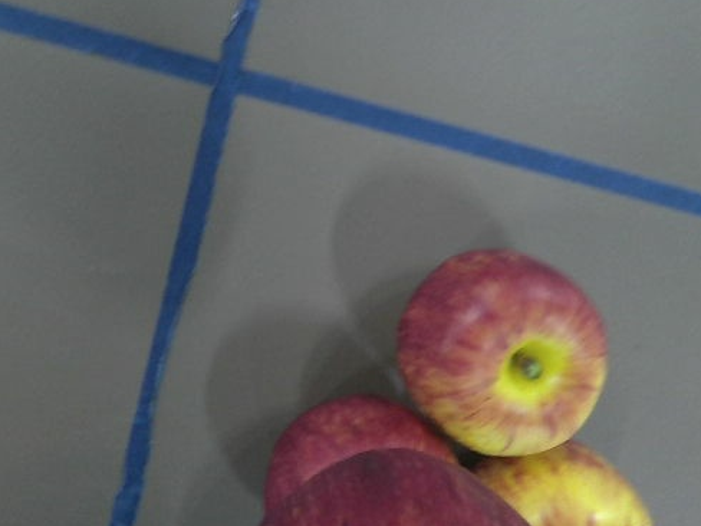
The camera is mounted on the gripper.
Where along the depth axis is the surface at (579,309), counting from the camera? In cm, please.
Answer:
22.3
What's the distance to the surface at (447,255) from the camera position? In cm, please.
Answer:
27.6
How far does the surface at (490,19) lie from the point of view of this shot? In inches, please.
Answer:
10.5
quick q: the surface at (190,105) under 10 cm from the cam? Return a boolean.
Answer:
false
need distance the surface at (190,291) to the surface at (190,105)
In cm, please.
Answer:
7.1
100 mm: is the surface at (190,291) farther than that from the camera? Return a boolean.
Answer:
true
